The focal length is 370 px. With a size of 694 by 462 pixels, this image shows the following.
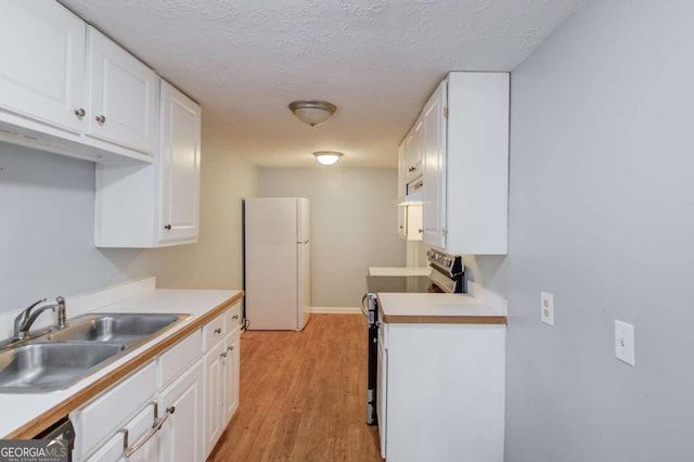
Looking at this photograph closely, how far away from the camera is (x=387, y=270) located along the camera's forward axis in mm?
3980

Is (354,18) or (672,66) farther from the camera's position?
(354,18)

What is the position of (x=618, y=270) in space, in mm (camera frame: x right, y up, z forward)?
(818, -119, 1101)

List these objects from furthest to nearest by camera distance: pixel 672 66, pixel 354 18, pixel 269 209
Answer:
pixel 269 209, pixel 354 18, pixel 672 66

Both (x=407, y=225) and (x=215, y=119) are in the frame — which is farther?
(x=407, y=225)

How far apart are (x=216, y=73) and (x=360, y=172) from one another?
11.9 feet

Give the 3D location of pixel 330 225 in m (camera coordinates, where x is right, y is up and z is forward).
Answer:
(-0.25, 0.09, 5.42)

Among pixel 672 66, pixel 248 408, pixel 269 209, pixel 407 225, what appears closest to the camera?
pixel 672 66

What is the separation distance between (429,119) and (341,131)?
1.07 m

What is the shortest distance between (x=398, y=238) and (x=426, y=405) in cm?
359

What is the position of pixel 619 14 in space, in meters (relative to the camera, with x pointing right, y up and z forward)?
(0.82, 0.65, 1.10)

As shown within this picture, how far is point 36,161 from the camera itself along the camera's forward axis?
5.21ft

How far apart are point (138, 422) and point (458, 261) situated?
1.97 meters

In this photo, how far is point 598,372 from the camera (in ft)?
3.92

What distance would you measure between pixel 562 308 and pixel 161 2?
183 cm

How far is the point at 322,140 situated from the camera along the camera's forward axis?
3.40 metres

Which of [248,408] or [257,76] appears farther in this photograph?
[248,408]

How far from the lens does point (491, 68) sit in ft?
5.92

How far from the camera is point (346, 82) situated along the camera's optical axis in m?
1.97

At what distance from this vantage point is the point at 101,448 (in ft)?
3.74

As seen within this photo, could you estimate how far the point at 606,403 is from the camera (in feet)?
3.80

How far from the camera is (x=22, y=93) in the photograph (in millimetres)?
1137

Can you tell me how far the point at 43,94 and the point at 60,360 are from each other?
100cm
